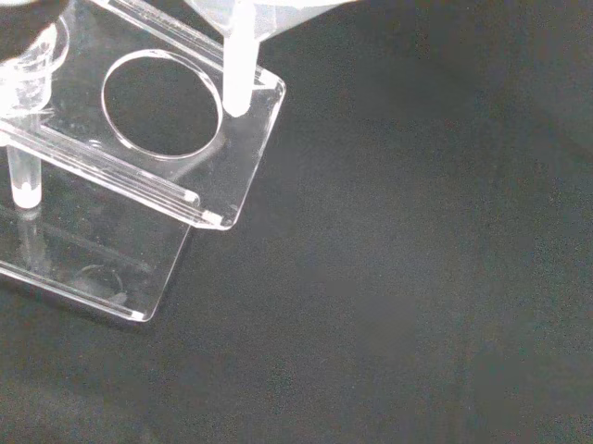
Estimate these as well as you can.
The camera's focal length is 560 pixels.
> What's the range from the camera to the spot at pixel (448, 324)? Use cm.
approximately 45.5 cm
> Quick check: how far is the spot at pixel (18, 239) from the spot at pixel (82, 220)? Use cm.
approximately 3.8 cm
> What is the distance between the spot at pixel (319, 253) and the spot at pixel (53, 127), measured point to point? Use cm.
approximately 25.2 cm
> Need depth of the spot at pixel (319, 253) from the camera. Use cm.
approximately 42.9 cm
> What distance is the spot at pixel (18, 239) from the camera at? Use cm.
approximately 35.0 cm
